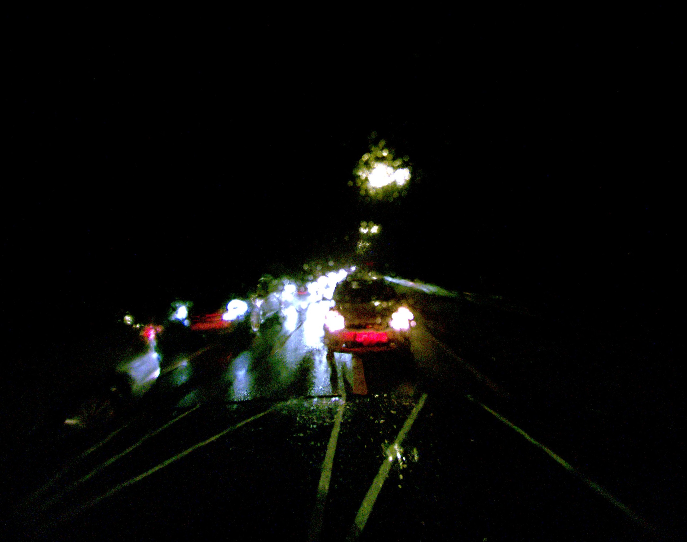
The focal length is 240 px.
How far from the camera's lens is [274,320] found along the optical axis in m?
8.83

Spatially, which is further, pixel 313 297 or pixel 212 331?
pixel 313 297

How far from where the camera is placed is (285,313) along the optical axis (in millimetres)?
9404

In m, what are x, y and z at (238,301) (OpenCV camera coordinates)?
(-2.74, 0.71, 6.22)

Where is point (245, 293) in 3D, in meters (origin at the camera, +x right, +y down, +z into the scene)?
(-3.67, 0.73, 8.91)

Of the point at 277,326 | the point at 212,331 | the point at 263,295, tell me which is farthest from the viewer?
the point at 277,326

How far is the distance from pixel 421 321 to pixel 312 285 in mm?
7922

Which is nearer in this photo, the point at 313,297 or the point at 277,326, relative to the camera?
the point at 277,326

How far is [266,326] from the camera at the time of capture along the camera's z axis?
25.6ft

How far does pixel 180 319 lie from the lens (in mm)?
5490

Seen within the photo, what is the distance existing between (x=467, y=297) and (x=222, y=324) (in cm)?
673

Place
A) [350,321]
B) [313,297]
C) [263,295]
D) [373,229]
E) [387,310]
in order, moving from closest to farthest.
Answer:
[350,321] < [387,310] < [263,295] < [313,297] < [373,229]

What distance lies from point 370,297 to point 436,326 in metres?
2.25

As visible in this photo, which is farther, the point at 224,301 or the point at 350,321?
the point at 224,301

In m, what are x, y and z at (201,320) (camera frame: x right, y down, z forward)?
(-3.28, 1.09, 5.53)

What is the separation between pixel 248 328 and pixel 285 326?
5.86 feet

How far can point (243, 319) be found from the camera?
234 inches

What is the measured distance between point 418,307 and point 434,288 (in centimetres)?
110

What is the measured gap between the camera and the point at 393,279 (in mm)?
20571

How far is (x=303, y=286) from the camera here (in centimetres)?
1382

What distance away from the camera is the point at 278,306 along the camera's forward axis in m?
8.41

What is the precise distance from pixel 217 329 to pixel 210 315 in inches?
14.1

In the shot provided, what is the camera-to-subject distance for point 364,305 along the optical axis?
19.7 feet
